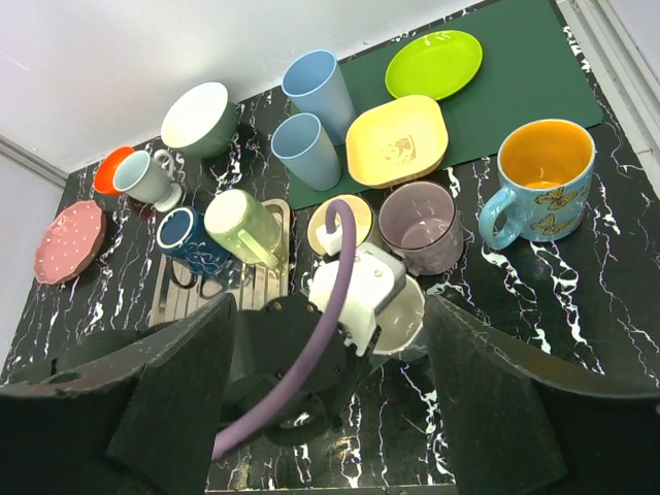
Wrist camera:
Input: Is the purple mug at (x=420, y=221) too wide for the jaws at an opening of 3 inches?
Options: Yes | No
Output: Yes
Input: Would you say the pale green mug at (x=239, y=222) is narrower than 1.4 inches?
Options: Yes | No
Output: No
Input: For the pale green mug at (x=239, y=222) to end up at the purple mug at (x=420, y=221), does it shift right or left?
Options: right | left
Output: right
